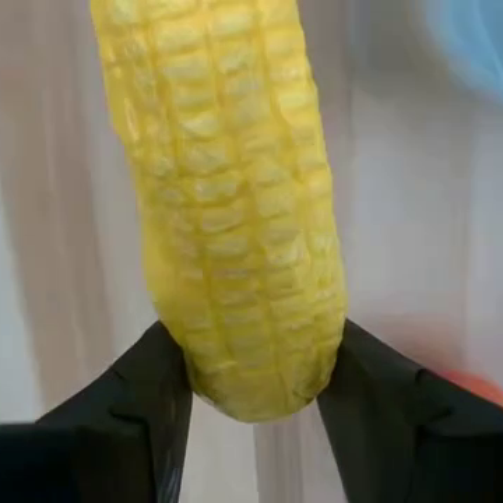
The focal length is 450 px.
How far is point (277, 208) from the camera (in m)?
0.074
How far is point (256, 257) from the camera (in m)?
0.075
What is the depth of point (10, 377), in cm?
19.5
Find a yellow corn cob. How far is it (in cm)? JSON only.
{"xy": [207, 71], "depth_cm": 6.9}
